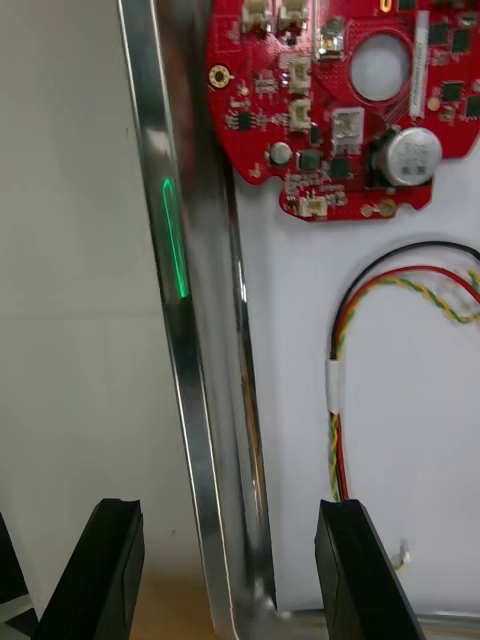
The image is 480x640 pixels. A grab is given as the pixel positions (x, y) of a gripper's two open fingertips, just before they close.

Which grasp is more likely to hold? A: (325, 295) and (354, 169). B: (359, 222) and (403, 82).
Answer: B

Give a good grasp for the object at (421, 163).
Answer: [[396, 219], [397, 93]]

